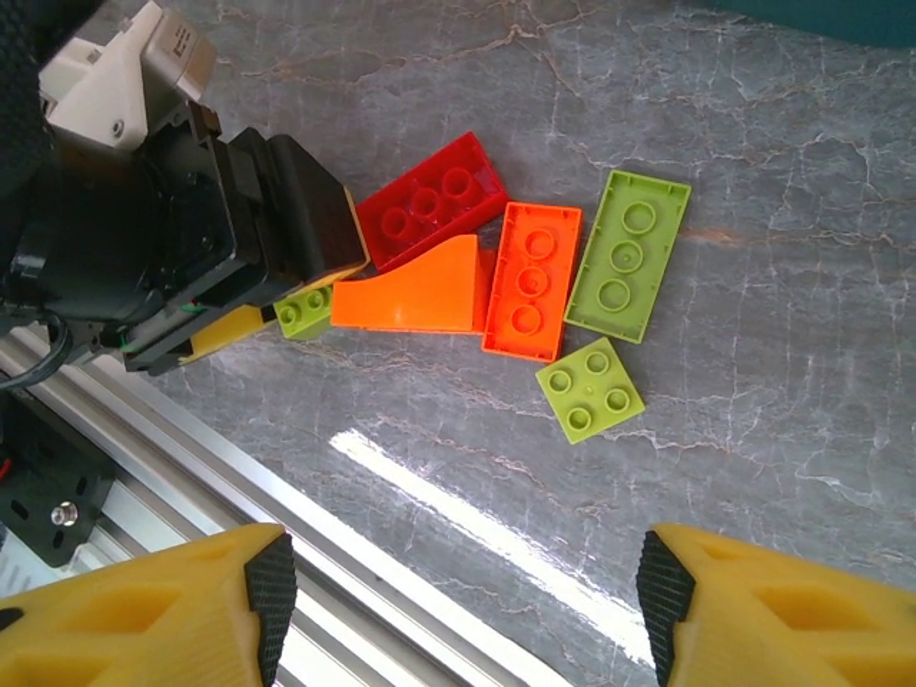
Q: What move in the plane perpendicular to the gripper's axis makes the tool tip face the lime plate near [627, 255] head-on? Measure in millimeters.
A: 65 millimeters right, then 5 millimeters up.
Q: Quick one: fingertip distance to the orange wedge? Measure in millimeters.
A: 146 millimeters.
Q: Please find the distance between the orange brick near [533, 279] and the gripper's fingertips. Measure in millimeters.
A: 155 millimeters.
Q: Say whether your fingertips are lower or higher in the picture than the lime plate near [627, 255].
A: Lower.
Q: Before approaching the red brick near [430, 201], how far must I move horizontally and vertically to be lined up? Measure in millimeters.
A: 15 millimeters left, then 20 millimeters up.
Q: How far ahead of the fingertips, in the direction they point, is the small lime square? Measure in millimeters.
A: 117 millimeters.
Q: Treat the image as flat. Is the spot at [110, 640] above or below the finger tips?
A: Below.
